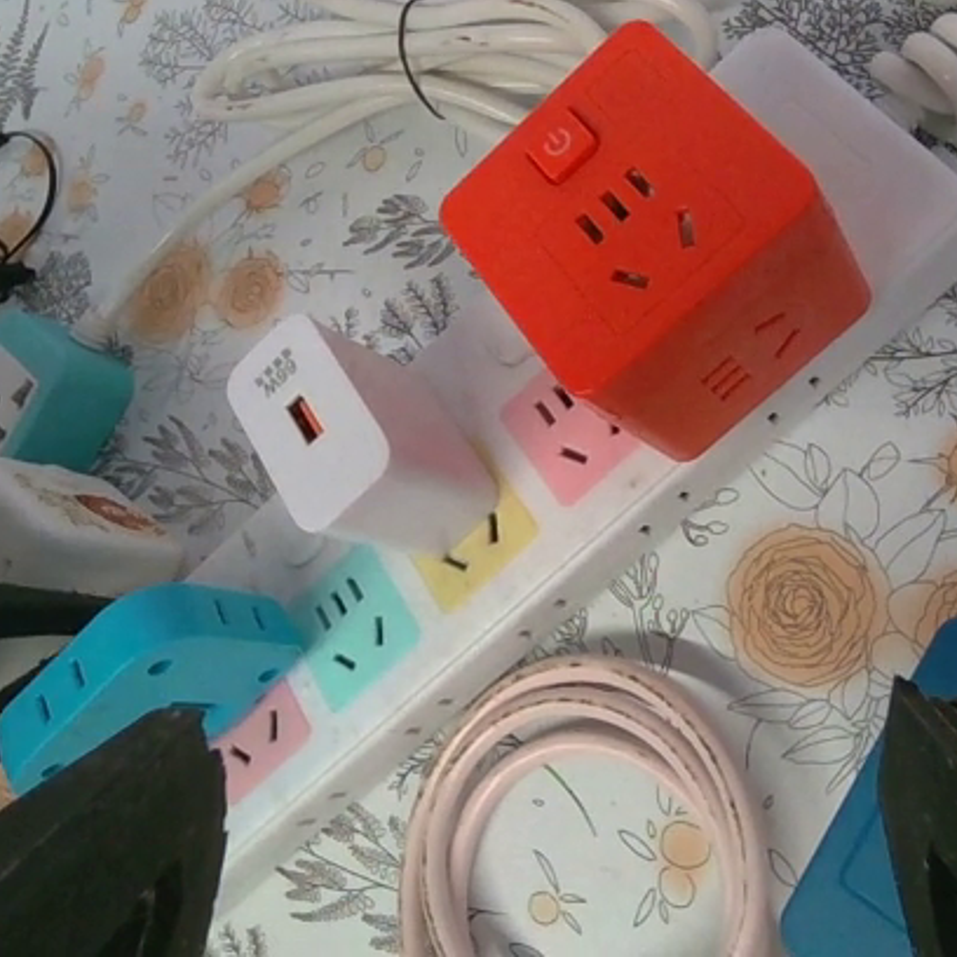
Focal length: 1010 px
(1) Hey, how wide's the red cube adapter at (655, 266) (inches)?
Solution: 3.2 inches
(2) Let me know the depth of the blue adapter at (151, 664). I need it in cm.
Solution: 22.8 centimeters
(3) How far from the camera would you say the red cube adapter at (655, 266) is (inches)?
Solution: 7.3 inches
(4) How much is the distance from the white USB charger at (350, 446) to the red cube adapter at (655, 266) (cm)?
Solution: 7.8 centimeters
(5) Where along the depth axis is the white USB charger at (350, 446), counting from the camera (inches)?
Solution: 8.6 inches
